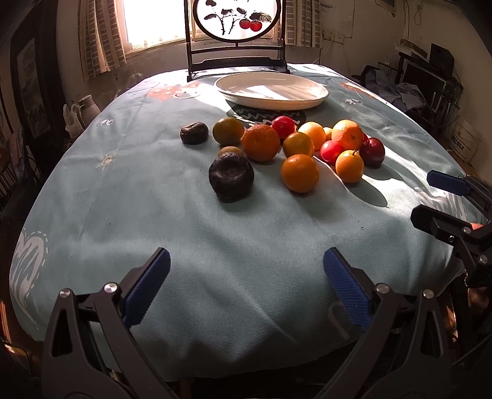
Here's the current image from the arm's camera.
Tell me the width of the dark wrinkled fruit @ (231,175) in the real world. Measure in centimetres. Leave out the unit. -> 4.3
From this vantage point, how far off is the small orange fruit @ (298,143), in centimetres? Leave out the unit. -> 20.0
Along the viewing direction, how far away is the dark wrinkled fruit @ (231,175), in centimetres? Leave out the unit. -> 17.8
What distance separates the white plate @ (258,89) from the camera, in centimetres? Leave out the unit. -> 41.1
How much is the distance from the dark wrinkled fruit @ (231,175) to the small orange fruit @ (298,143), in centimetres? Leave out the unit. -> 8.5
